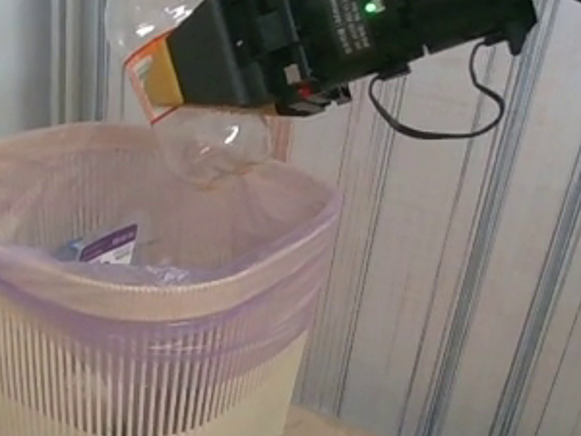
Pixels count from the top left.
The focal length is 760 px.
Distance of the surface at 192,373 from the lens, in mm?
Roughly 415mm.

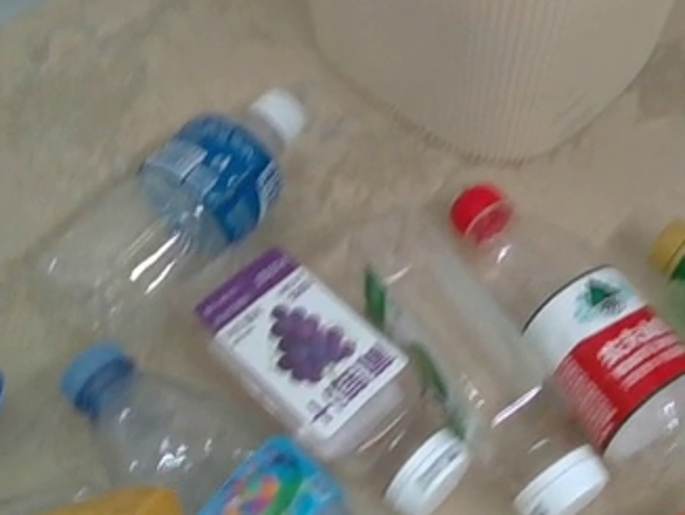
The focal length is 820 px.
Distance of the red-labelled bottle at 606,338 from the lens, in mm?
Roughly 354mm.

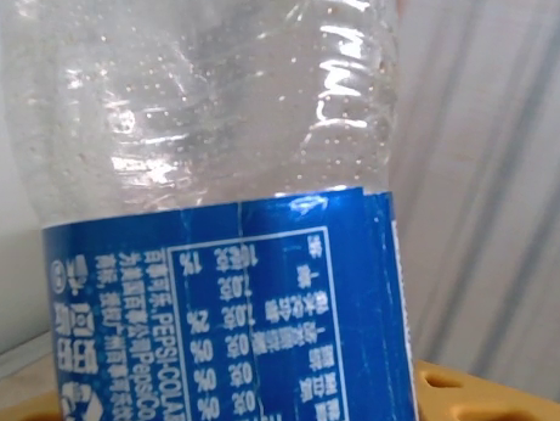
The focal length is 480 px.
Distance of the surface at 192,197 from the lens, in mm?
Roughly 63mm.

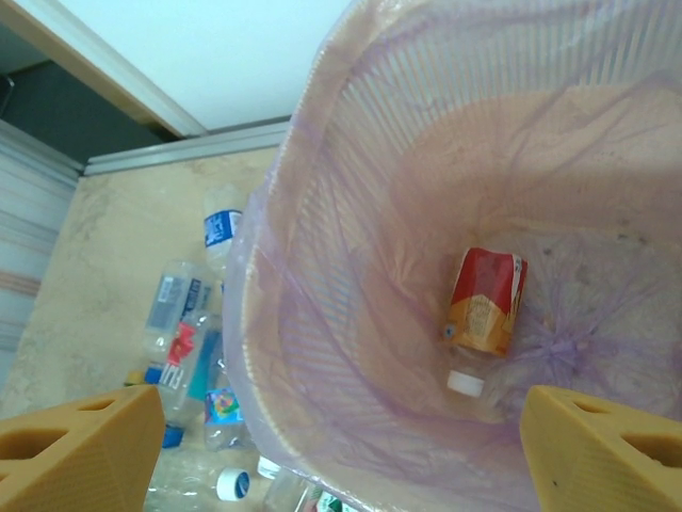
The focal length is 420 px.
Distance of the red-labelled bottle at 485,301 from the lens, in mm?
Roughly 366mm.

